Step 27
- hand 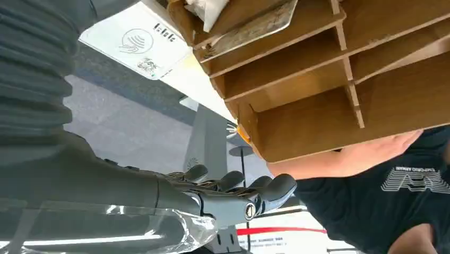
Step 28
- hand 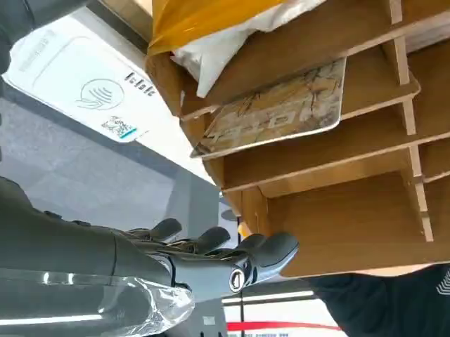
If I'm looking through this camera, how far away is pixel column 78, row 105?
0.22m

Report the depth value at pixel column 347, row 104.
0.14m

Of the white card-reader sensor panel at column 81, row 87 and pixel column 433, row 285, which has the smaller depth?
the white card-reader sensor panel at column 81, row 87

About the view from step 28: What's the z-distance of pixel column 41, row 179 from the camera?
1.99m

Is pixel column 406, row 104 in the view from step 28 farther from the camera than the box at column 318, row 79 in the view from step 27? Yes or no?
no

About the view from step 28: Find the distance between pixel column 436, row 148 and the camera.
0.16m

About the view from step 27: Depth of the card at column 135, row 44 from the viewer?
0.23m

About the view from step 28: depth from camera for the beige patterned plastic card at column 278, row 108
0.12m

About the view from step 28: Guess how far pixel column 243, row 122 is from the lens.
0.12m

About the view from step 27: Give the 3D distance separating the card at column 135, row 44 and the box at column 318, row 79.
0.19m

